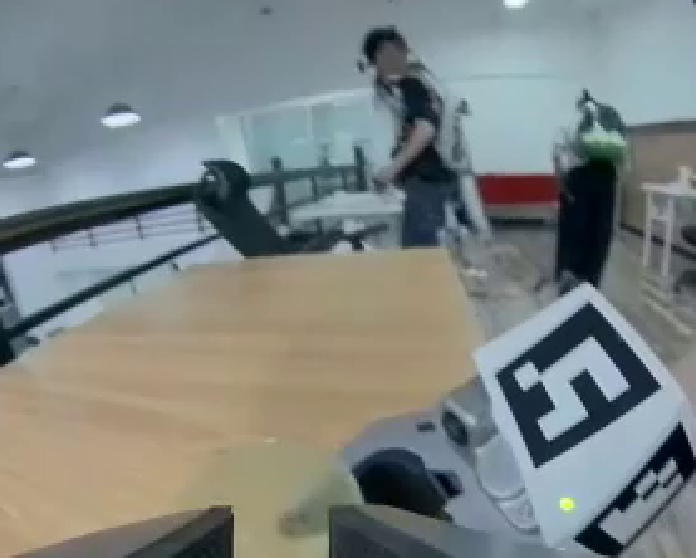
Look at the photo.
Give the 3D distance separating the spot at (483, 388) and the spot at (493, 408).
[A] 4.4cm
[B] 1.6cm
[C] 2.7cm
[B] 1.6cm

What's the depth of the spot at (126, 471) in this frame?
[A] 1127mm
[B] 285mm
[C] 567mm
[B] 285mm

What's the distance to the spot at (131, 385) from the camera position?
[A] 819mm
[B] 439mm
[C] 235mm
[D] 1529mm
[B] 439mm

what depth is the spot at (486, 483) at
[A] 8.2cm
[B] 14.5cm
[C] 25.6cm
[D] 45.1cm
[B] 14.5cm

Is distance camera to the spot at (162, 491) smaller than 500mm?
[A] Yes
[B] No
[A] Yes

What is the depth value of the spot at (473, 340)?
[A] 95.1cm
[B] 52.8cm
[B] 52.8cm

